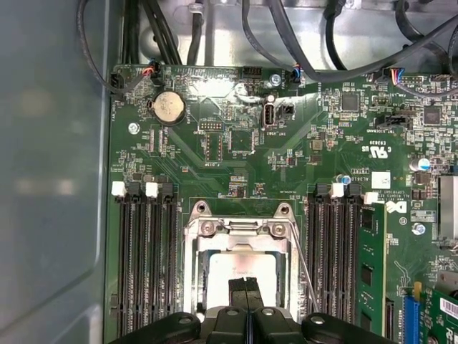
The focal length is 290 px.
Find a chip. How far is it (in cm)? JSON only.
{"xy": [431, 116], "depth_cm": 19.4}
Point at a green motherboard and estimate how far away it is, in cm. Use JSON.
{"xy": [236, 146], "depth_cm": 19.1}
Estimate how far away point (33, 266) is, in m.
0.119
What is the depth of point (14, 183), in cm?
10.7
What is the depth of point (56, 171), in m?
0.135
